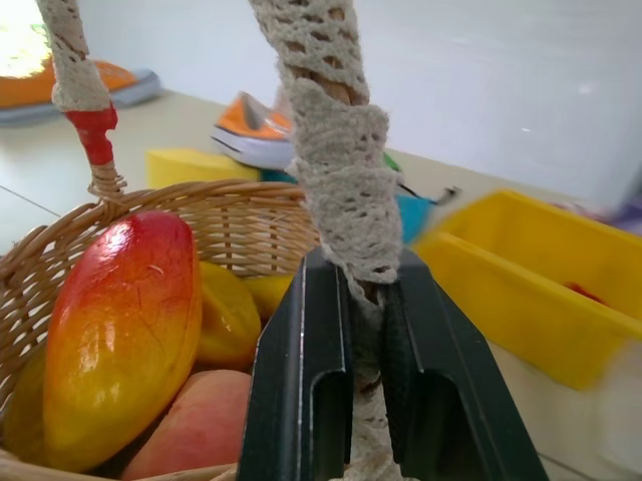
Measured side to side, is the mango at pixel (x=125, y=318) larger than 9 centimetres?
no
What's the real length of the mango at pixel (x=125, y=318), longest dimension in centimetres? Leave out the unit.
10.3
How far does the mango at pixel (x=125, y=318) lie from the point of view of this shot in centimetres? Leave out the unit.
15.8
